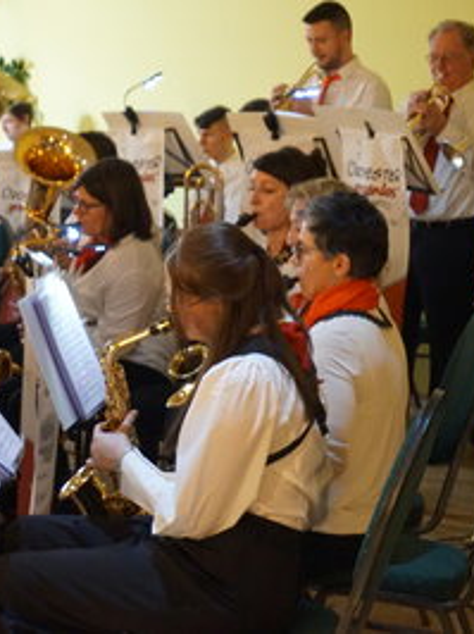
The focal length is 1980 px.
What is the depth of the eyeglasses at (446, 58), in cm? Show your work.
Opposite edges: (428, 59), (468, 59)
Real size ≈ 13.4 cm
Size in the image = 468 − 428 = 40 px
Depth = focal length × real size ÷ size in the image = 1980 × 13.4 ÷ 40 = 663.3 cm
